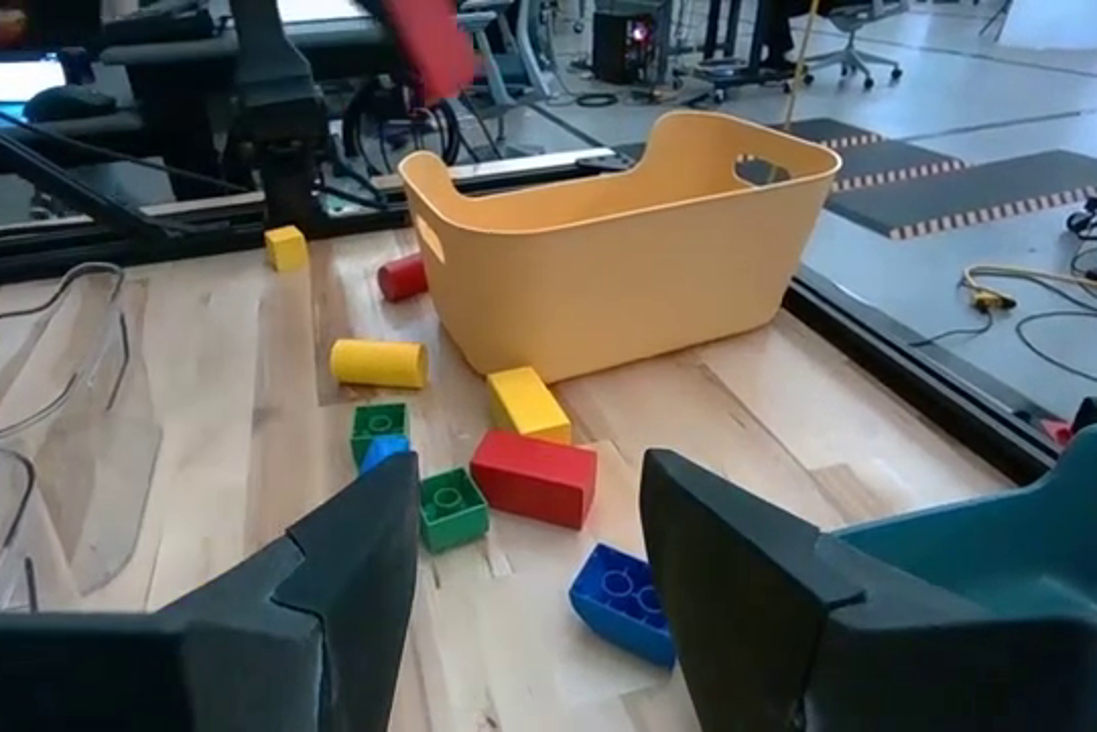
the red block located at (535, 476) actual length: 63 mm
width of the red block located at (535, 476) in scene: 39 mm
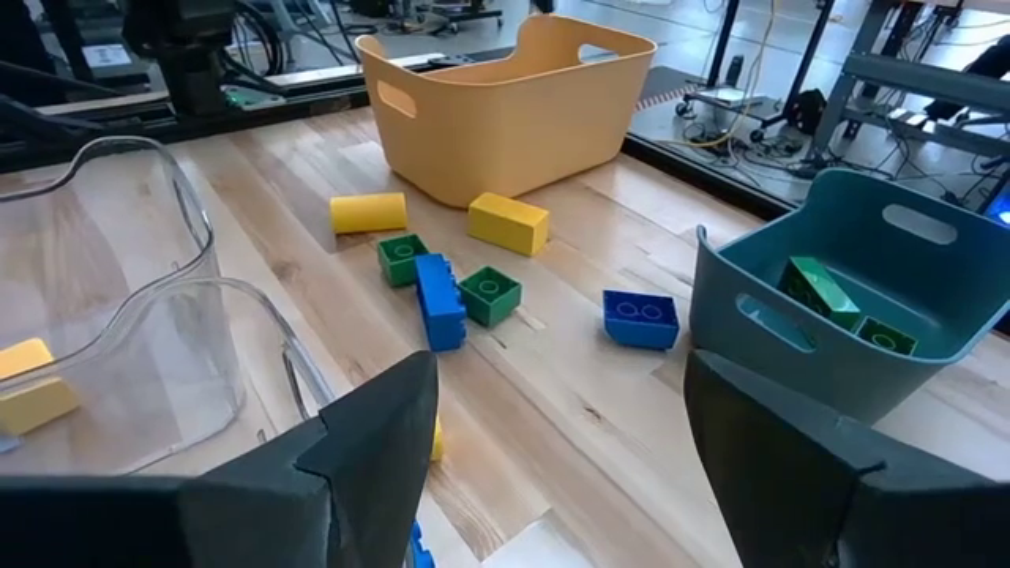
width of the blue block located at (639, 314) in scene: 46 mm
